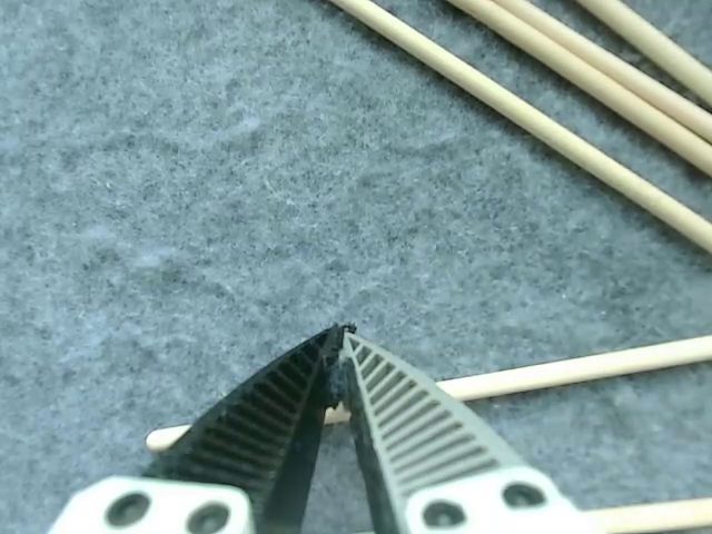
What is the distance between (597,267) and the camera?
0.421 feet

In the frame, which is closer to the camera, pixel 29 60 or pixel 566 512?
pixel 566 512

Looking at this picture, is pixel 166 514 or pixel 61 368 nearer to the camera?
pixel 166 514

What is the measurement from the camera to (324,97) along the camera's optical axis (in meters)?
0.140

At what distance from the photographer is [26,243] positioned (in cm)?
14.5

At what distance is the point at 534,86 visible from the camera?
134 millimetres

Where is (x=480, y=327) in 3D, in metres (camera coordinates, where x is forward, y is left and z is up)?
(0.130, -0.032, -0.016)

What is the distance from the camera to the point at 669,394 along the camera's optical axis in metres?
0.123

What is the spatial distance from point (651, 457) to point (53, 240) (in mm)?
168

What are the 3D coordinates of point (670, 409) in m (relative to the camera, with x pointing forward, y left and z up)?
(0.123, -0.077, -0.035)

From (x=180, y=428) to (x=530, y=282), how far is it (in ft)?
0.328

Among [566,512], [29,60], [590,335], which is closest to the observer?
[566,512]

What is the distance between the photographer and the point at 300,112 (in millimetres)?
140

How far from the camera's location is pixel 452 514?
0.068 m

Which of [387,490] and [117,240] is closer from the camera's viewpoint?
[387,490]

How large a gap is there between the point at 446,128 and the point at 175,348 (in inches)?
3.73

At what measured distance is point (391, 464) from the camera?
0.263 ft

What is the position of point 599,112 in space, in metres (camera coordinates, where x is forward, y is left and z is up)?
(0.132, -0.063, 0.040)

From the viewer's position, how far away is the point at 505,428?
0.127 m

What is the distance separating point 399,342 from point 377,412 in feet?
0.130

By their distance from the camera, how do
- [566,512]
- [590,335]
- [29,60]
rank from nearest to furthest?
[566,512]
[590,335]
[29,60]

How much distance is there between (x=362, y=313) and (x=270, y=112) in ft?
0.202
